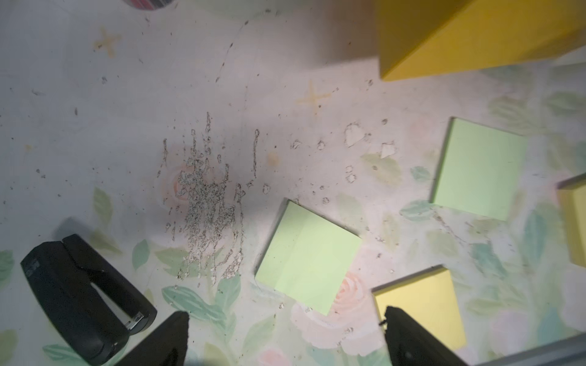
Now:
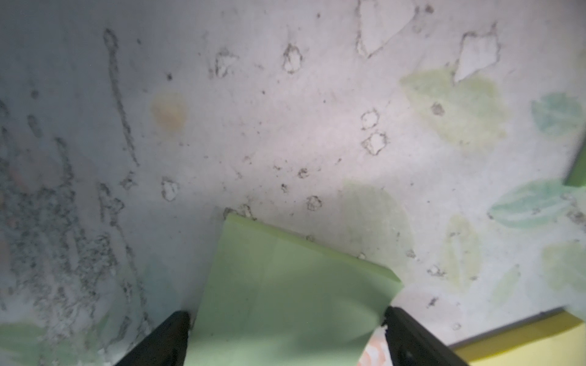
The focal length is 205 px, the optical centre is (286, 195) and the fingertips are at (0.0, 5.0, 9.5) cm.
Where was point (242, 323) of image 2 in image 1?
[289, 252]
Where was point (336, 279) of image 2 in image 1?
[334, 234]
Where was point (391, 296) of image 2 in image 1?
[359, 248]
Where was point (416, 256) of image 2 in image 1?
[369, 230]
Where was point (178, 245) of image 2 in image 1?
[264, 214]
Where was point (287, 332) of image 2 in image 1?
[310, 259]
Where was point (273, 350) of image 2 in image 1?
[303, 269]
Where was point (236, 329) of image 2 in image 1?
[286, 255]
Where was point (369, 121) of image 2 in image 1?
[349, 170]
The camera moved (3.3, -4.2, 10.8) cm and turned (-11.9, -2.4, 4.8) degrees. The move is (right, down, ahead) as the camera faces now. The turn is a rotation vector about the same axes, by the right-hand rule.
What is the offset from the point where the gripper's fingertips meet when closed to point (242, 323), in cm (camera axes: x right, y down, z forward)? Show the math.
Match in image 1: (289, 252)
Lens distortion: small
With the camera's turn undone = (289, 252) rotated by (11.9, 2.4, -4.8) degrees = (300, 207)
Shift in y = 207 - 323 = -116 px
Pixels from centre = 207 - 195 = 12 px
Depth = (focal length × move down - pixels from centre × move ahead) / shift = (205 × (-4.2) - 12 × 10.8) / (-116) = (-861 - 129.6) / (-116) = -990.6 / (-116) = 8.5 cm
Right of the camera ≈ -1.8 cm
Down from the camera ≈ 5.0 cm
Offset = (right, down, depth) - fingertips = (-1.8, 5.0, 8.5) - (0.0, 5.0, 9.5) = (-1.8, 0.0, -1.0) cm
Would the fingertips close on that exact spot? yes
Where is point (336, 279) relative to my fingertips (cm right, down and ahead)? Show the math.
Match in image 1: (334, 234)
Lens distortion: small
With the camera's turn undone = (334, 234) rotated by (11.9, 2.4, -4.8) degrees = (344, 187)
Shift in y = 187 - 279 = -92 px
Pixels from centre = 187 - 195 = -8 px
Depth = (focal length × move down - pixels from centre × move ahead) / shift = (205 × (-4.2) - (-8) × 10.8) / (-92) = (-861 - (-86.4)) / (-92) = -774.6 / (-92) = 8.4 cm
Right of the camera ≈ 2.0 cm
Down from the camera ≈ 3.2 cm
Offset = (right, down, depth) - fingertips = (2.0, 3.2, 8.4) - (0.0, 5.0, 9.5) = (2.0, -1.8, -1.1) cm
Would the fingertips close on that exact spot? no
